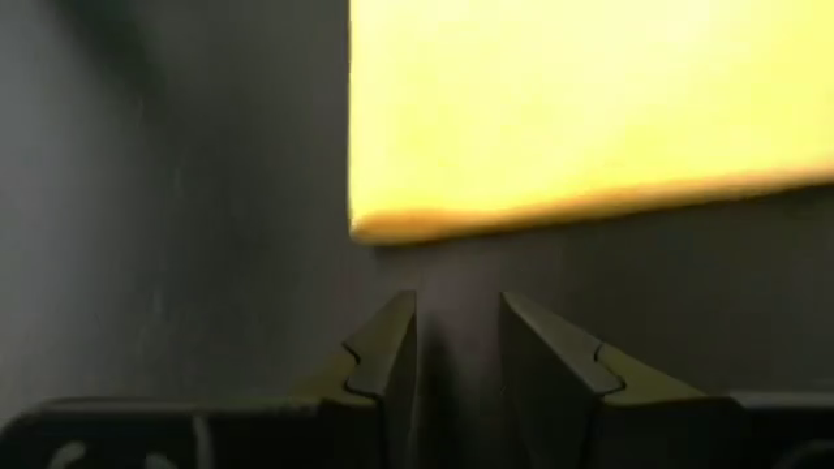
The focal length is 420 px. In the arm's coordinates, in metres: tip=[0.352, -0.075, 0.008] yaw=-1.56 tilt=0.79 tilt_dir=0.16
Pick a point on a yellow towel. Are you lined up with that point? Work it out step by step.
Yellow towel: pixel (549, 110)
Going straight down, the gripper lands at: (463, 324)
Gap right in the picture ≈ 0.030 m
Gap up in the picture ≈ 0.062 m
Picture right, in the arm's axes = (cos(yaw), sin(yaw)) = (cos(-1.56), sin(-1.56)) = (0.011, -1.000)
Picture up, in the arm's axes = (-sin(yaw), cos(yaw)) = (1.000, 0.011)
Move = gap right × picture right + gap up × picture up = 0.030 × (0.011, -1.000) + 0.062 × (1.000, 0.011) = (0.062, -0.029) m
Goal = tip + move = (0.352, -0.075) + (0.062, -0.029) = (0.414, -0.104) m
Length of the move = √(0.062² + (-0.029)²) = 0.068 m
Lined up (within 0.02 m)? 0.068 ≥ 0.02, so no
